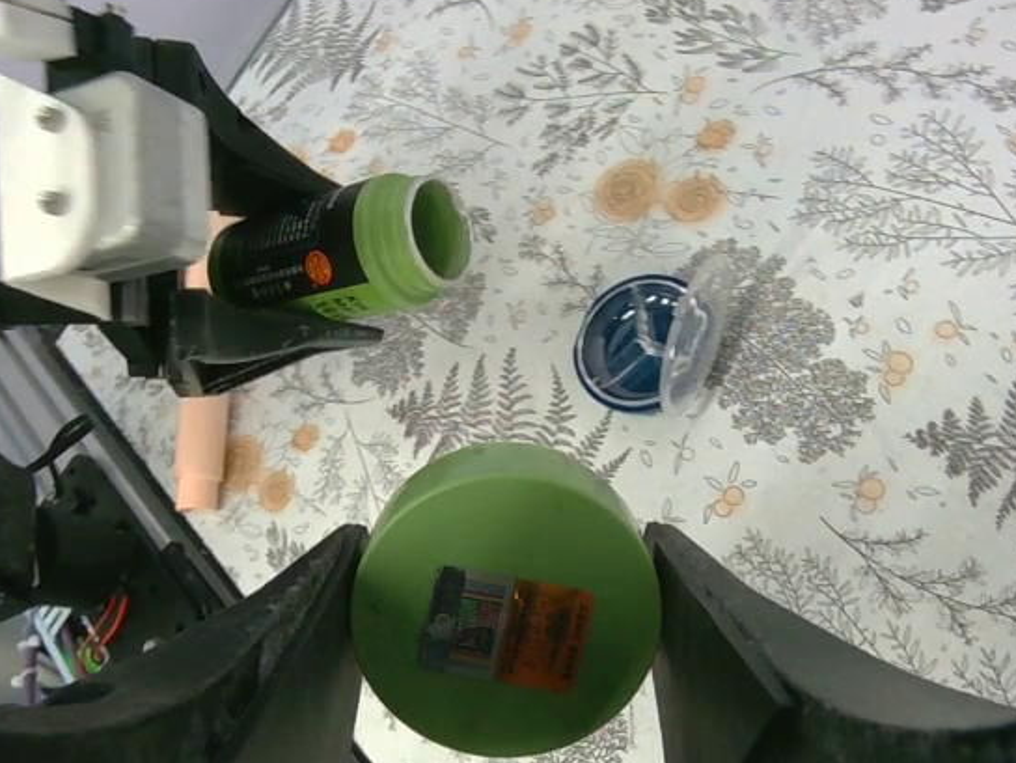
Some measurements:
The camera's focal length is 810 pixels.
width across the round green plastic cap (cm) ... 5
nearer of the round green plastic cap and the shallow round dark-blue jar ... round green plastic cap
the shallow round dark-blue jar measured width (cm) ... 7
